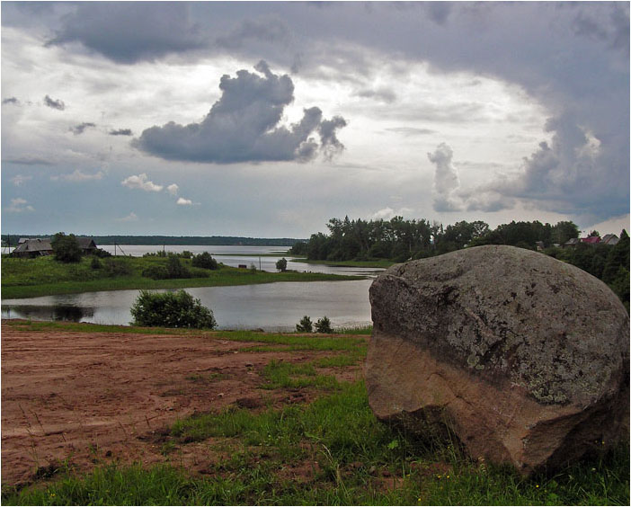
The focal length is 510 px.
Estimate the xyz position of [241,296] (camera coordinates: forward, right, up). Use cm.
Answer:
(4150, -600, -345)

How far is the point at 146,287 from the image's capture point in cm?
4784

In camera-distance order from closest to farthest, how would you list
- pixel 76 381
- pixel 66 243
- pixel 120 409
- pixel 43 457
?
1. pixel 43 457
2. pixel 120 409
3. pixel 76 381
4. pixel 66 243

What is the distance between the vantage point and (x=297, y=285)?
5319 centimetres

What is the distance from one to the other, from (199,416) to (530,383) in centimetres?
440

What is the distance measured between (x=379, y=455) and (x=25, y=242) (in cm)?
7736

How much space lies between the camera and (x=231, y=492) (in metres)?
4.77

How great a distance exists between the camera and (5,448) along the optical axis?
603 centimetres

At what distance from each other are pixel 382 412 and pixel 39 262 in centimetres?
5697

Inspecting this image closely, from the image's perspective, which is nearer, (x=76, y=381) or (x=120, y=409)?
(x=120, y=409)

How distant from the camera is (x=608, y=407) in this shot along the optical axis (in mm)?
4793

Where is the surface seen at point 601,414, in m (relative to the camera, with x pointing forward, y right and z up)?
(4.80, 2.68, -1.51)

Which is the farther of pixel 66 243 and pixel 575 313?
pixel 66 243

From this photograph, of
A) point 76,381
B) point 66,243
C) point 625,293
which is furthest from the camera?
point 66,243

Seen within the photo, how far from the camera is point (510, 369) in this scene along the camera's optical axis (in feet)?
16.1

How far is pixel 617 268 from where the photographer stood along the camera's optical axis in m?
35.9

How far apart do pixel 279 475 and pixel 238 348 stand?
8215mm

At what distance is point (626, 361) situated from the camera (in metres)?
4.85

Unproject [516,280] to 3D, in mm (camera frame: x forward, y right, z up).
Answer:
(5195, 2034, -278)

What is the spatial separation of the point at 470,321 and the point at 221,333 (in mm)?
13333

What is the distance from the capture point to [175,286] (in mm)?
48969

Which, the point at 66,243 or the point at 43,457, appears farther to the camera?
the point at 66,243

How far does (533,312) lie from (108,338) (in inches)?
530
